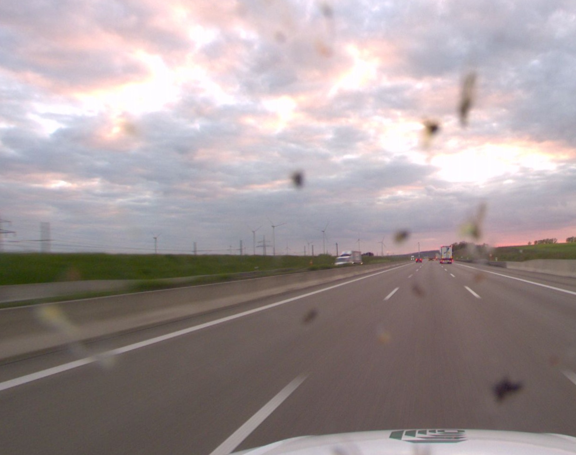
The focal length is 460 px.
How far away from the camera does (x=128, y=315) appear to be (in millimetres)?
11295

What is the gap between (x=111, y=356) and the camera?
8244 millimetres

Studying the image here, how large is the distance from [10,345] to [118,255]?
46014 mm

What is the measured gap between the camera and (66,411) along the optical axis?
536 cm

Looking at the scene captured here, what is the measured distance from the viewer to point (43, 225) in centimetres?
7145

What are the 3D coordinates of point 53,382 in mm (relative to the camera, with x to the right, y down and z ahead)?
(-2706, 1901, 6585)

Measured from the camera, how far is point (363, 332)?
29.7ft

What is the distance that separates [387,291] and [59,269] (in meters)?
32.0

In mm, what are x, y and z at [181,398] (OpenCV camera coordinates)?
(-1065, 1836, 5417)

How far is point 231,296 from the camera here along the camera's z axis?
16.2 metres

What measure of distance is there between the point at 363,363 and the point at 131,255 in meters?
51.6

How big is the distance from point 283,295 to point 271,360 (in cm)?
1265

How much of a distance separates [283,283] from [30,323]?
1303cm

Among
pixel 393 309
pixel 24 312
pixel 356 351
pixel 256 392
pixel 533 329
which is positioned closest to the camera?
pixel 256 392

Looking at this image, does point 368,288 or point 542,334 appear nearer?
point 542,334

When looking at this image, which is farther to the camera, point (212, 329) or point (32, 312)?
point (212, 329)

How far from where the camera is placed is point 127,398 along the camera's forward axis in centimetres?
566

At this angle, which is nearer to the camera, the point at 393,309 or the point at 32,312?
the point at 32,312

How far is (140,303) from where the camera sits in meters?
11.8

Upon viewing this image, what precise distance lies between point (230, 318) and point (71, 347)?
3.87 metres

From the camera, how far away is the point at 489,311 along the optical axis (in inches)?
442

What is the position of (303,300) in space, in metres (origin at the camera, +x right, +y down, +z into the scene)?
(0.66, 2.55, 16.58)

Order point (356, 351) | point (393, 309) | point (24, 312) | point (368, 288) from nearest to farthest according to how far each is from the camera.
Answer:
point (356, 351), point (24, 312), point (393, 309), point (368, 288)
